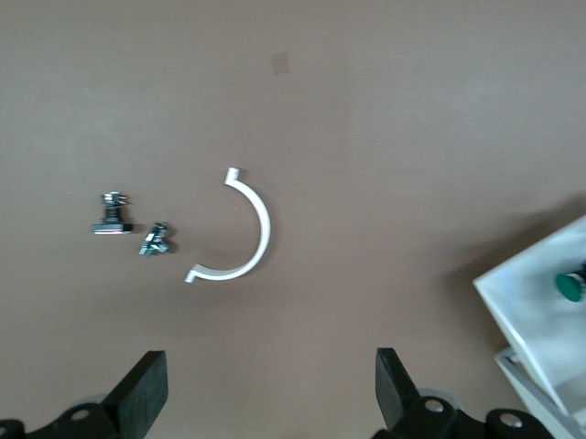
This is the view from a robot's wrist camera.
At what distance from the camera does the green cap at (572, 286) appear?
about 19.2 inches
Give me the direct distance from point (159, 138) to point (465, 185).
about 18.5 inches
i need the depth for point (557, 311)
about 21.1 inches
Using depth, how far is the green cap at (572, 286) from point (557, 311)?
about 2.7 inches
